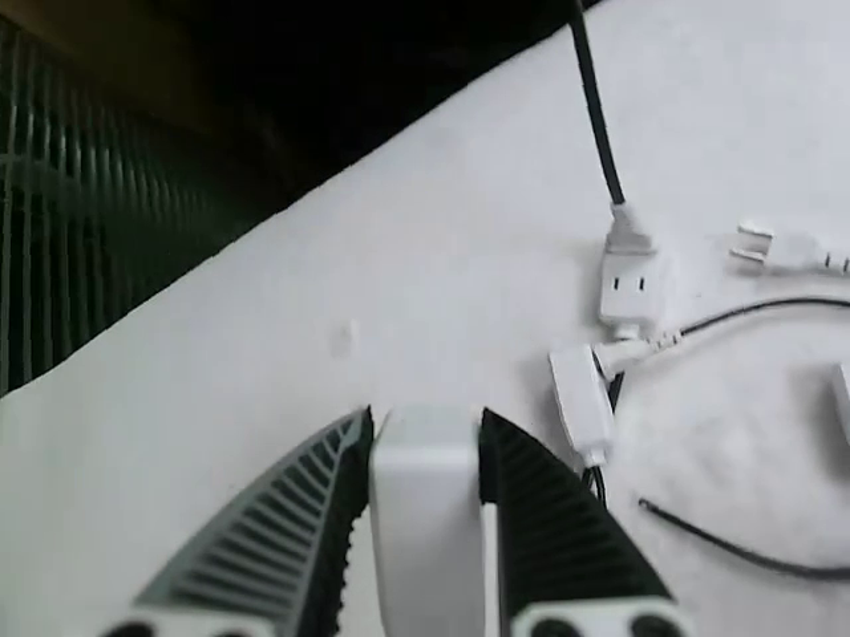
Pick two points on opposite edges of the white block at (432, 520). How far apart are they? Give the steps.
Physical span ≈ 2.1 cm
Opposite edges: (372, 521), (480, 520)
Apparent span = √((480 - 372)² + (521 - 520)²) = 108 px
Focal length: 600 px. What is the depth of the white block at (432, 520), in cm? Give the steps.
Depth = focal length · physical span / apparent span = 600 · 2.1 / 108 = 11.7 cm
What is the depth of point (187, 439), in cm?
40.7
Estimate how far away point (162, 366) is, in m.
0.440
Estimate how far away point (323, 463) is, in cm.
10.5
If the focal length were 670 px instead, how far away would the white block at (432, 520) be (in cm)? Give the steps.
Depth = focal length · physical span / apparent span = 670 · 2.1 / 108 = 13.0 cm
